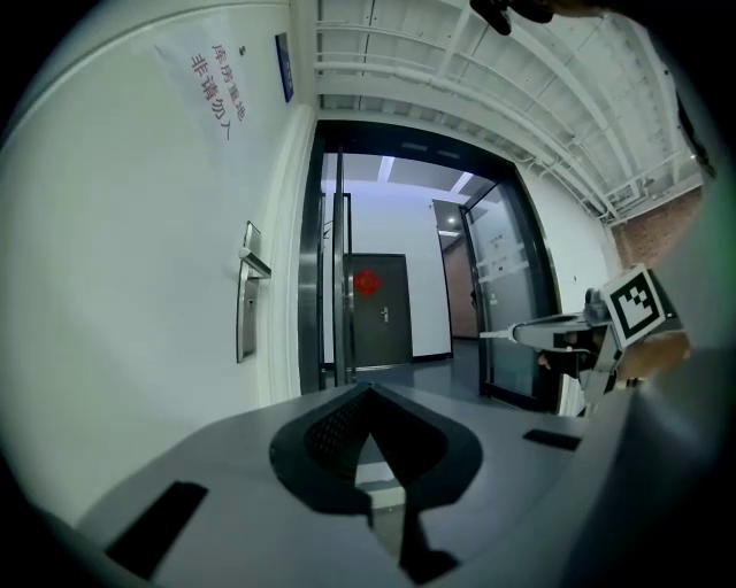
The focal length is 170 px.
farther from camera (the open doorway at (307, 264) vs the dark door at (377, 308)): dark door
closer one (the metal handle at (248, 302), the surface at (408, 301)): metal handle at (248, 302)
camera distance difference the surface at (377, 169) vs the surface at (285, 159) (metres): 2.78
the surface at (372, 283) range from camera (metres): 3.41
